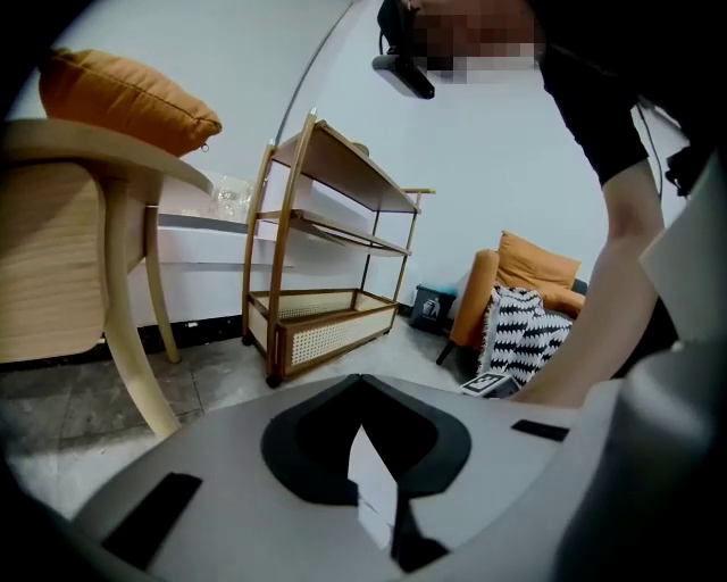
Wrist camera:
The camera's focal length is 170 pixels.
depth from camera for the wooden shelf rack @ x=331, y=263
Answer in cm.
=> That's 85.2 cm.
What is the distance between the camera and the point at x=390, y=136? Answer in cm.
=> Estimated at 90.3 cm.
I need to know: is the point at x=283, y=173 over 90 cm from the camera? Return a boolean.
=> False
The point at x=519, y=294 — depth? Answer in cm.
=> About 57.2 cm from the camera.
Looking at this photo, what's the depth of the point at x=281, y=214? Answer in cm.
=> About 32.4 cm.
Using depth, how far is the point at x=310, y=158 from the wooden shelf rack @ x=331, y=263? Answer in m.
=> Close to 0.496 m.
